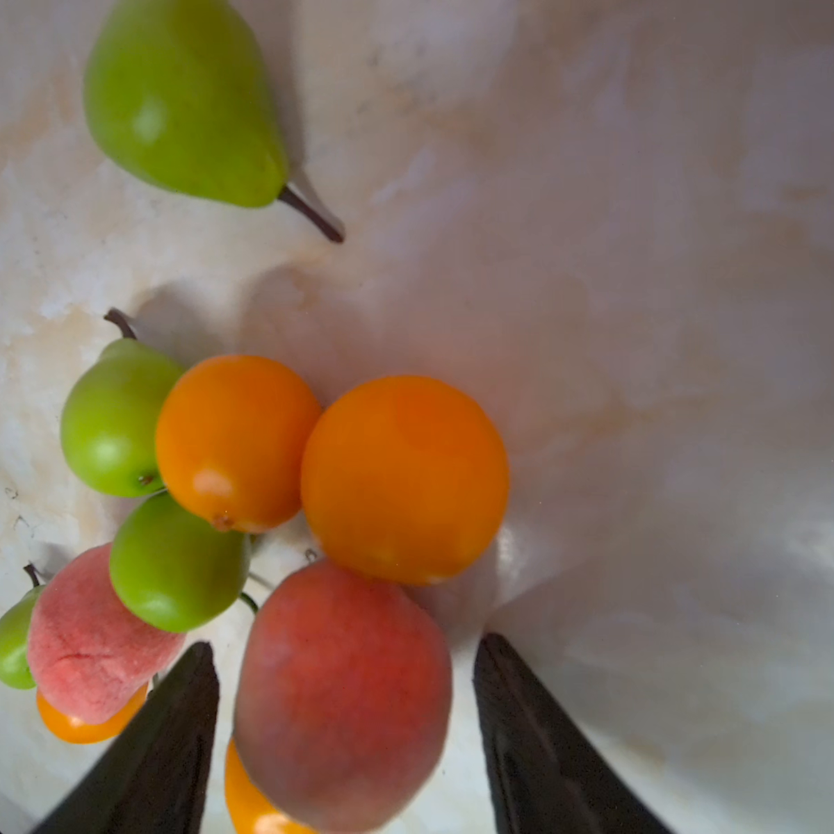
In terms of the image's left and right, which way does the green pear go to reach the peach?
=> right
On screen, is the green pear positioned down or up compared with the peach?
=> up
